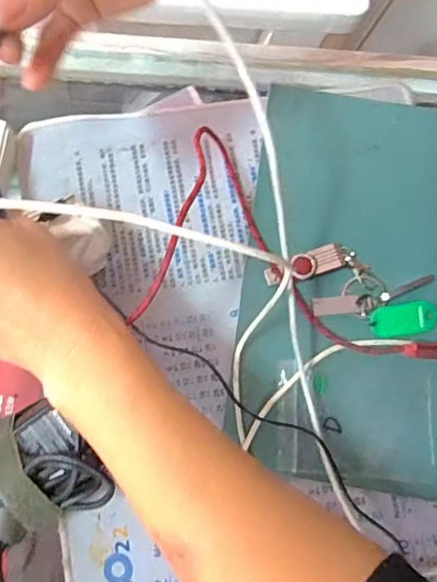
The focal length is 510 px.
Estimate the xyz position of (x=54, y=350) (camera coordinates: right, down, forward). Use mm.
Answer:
(-78, 28, 232)

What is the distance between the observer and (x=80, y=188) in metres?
0.351

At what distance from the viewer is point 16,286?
231 mm

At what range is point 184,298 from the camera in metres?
0.354

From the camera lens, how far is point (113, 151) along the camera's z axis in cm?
35.9

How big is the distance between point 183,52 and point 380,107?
0.152 m

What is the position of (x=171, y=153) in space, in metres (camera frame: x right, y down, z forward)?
(-0.037, -0.100, 0.367)

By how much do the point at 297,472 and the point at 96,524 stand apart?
0.133m

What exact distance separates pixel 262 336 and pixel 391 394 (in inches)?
3.66

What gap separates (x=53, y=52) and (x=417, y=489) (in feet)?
1.099

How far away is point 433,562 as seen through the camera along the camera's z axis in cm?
35.3

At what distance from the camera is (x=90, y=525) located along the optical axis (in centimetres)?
32.3

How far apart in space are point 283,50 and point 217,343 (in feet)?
0.772

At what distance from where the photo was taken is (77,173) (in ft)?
1.153

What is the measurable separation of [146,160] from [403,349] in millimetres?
215

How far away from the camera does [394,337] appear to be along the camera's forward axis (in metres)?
0.370

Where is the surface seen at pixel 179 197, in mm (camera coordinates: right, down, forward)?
(-31, -67, 364)

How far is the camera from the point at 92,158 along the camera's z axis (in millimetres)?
355
